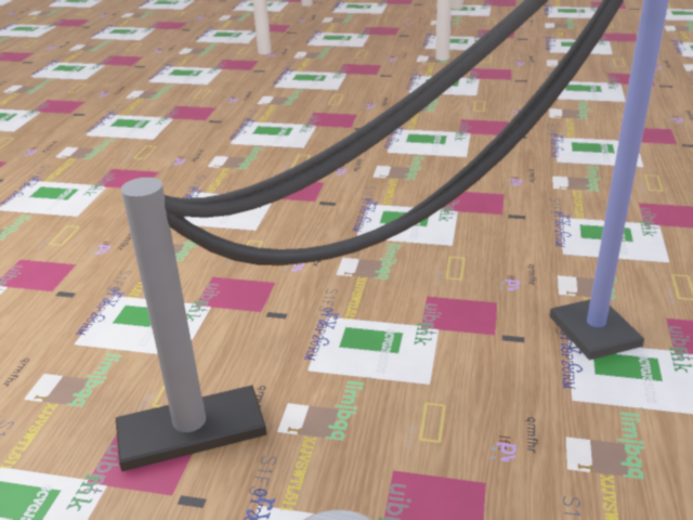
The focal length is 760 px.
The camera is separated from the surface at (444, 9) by 58.5 inches.
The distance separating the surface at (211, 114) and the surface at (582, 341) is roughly 32.3 inches.
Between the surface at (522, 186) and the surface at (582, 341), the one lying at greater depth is the surface at (522, 186).
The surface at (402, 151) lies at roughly 46.8 inches from the camera.
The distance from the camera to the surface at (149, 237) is 22.3 inches.
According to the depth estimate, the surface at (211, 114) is 52.8 inches from the camera.
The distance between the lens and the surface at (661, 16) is 24.0 inches.
